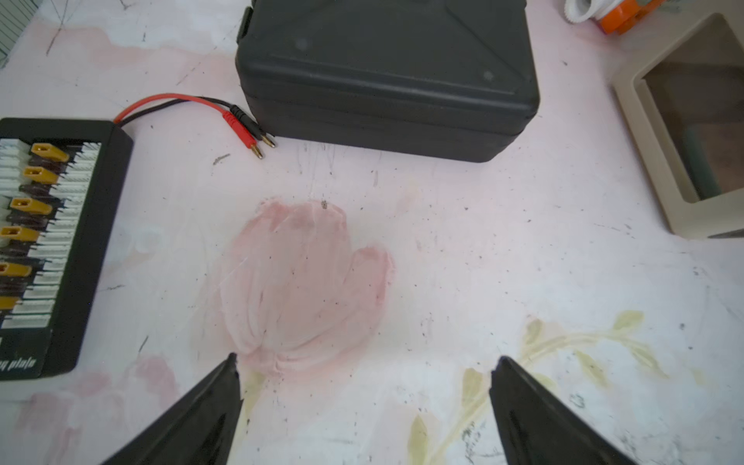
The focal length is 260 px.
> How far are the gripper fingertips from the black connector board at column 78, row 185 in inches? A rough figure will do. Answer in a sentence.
The black connector board at column 78, row 185 lies roughly 8 inches from the fingertips.
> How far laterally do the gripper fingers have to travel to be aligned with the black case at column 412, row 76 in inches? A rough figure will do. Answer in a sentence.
The off-center distance of the black case at column 412, row 76 from the gripper centerline is 1 inch to the right.
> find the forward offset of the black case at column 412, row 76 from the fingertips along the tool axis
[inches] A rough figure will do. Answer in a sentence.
Along the tool axis, the black case at column 412, row 76 sits beyond the tool tip by 4 inches.
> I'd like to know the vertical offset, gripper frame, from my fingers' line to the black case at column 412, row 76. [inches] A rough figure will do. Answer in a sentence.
The tool-frame vertical offset from the gripper line to the black case at column 412, row 76 comes out to 4 inches up.
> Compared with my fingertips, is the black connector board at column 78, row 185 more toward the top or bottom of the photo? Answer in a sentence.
The black connector board at column 78, row 185 is closer to the top edge than the fingertips.
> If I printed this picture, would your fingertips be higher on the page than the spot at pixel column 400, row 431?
Yes.
